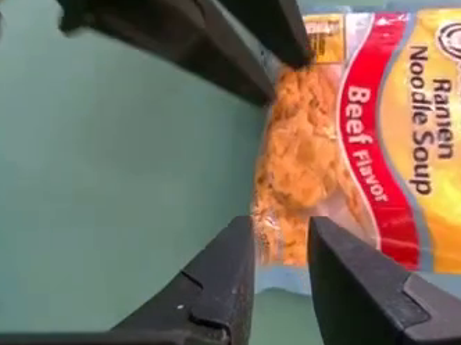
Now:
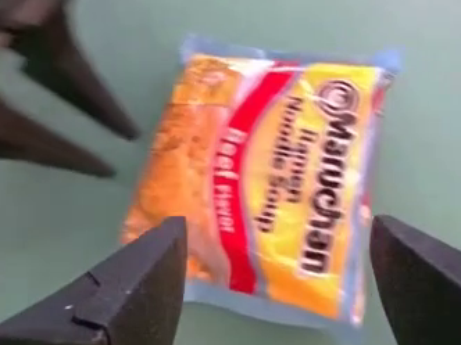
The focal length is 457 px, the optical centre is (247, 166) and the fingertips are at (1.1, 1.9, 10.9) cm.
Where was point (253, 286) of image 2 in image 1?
[418, 257]
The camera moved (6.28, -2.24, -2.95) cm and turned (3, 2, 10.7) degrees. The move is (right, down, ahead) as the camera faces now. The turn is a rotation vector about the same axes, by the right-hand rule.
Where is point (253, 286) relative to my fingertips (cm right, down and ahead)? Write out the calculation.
Match in image 1: (418, 257)
Lens distortion: small
With the camera's turn undone = (418, 257) rotated by (-3, -2, -10.7) degrees = (418, 249)
Disparity in x = 418 - 253 = 165 px
Pixels from centre = 418 - 247 = 171 px
Depth = (focal length * move right - pixels from centre * move ahead) / disparity = (457 * 6.28 - 171 * (-2.95)) / 165 = (2869.96 - (-504.45)) / 165 = 3374.41 / 165 = 20.5 cm
Right of the camera = (x - centre x) * depth / focal length = (253 - 247) * 20.5 / 457 = 0.3 cm
Down from the camera = (y - centre y) * depth / focal length = (286 - 166) * 20.5 / 457 = 5.4 cm
From the fingertips = (right, down, depth) - fingertips = (0.3, 5.4, 20.5) - (1.1, 1.9, 10.9) = (-0.8, 3.5, 9.6) cm
Between the fingers? no
